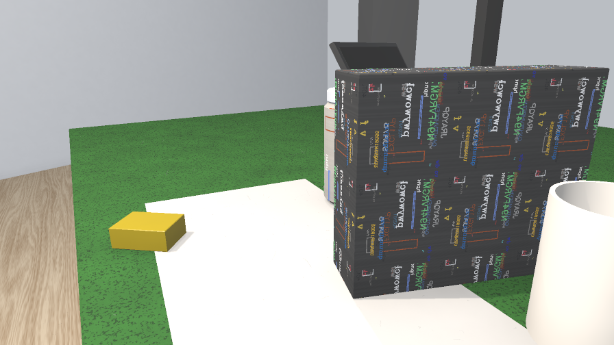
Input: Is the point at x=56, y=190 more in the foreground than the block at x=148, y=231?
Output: Nope.
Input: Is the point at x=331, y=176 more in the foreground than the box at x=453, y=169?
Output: Nope.
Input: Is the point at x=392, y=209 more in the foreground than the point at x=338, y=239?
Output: Yep.
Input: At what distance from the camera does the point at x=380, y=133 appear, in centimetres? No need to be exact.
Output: Estimated at 27 centimeters.
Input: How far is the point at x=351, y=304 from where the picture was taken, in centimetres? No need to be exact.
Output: Estimated at 30 centimeters.
